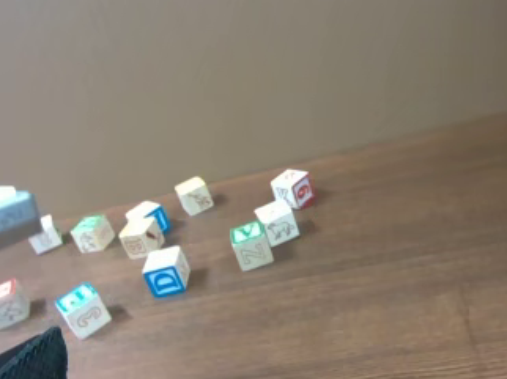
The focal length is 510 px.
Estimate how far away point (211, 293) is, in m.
0.441
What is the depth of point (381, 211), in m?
0.488
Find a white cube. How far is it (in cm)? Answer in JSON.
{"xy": [82, 307], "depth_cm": 42.2}
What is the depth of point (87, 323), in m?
0.426
